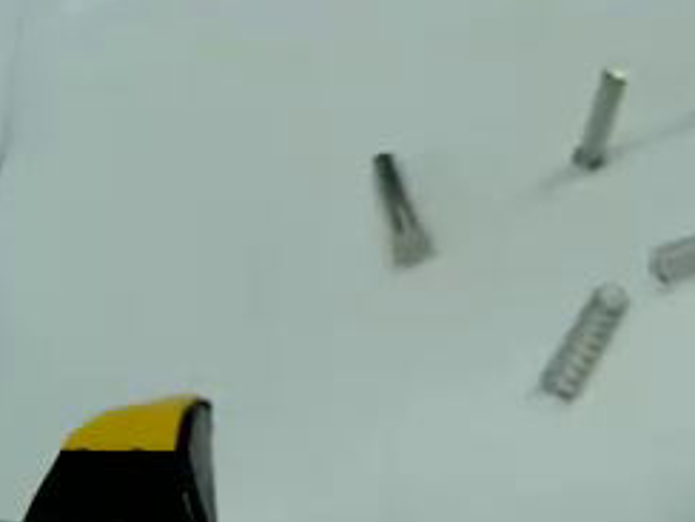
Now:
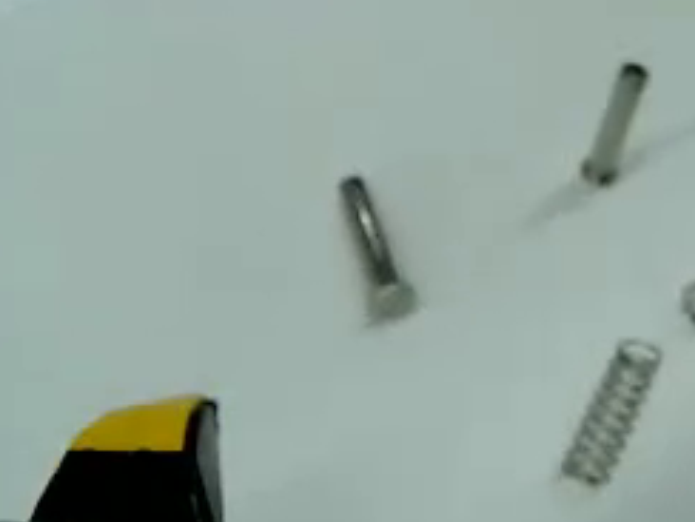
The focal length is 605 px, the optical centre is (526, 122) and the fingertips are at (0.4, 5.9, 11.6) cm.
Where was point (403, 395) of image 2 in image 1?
[416, 322]
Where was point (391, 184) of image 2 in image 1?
[415, 161]
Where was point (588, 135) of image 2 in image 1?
[579, 130]
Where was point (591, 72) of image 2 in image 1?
[582, 78]
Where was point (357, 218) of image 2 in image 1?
[386, 185]
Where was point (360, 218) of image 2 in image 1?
[388, 185]
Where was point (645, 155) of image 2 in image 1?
[630, 147]
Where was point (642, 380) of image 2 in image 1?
[610, 319]
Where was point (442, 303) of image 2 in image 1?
[455, 252]
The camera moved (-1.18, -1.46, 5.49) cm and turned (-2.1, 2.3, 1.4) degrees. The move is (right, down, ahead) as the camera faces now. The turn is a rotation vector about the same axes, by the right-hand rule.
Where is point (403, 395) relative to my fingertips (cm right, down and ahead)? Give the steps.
Same point in image 1: (416, 322)
Lens distortion: too large to triangulate
Depth by eye ≈ 17.7 cm
Right of the camera ≈ -4.0 cm
Down from the camera ≈ 8.7 cm
Offset = (right, down, depth) - fingertips = (-4.0, 8.7, 17.7) - (0.4, 5.9, 11.6) = (-4.4, 2.8, 6.1) cm
If I closed now, would that point be between the fingertips? no
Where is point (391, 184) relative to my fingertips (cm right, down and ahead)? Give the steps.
Same point in image 1: (415, 161)
Lens distortion: small
Without the rotation = (415, 161) rotated by (2.1, -2.3, -1.4) degrees = (391, 142)
Disparity in y = 142 - 184 = -42 px
Pixels from centre = 142 - 122 = 20 px
Depth = (focal length * move down - pixels from centre * move ahead) / disparity = (605 * (-1.46) - 20 * 5.49) / (-42) = (-883.3 - 109.8) / (-42) = -993.1 / (-42) = 23.6 cm
Right of the camera ≈ -5.4 cm
Down from the camera ≈ 2.5 cm
Offset = (right, down, depth) - fingertips = (-5.4, 2.5, 23.6) - (0.4, 5.9, 11.6) = (-5.8, -3.4, 12.0) cm
If I closed now, would that point be between the fingertips? no
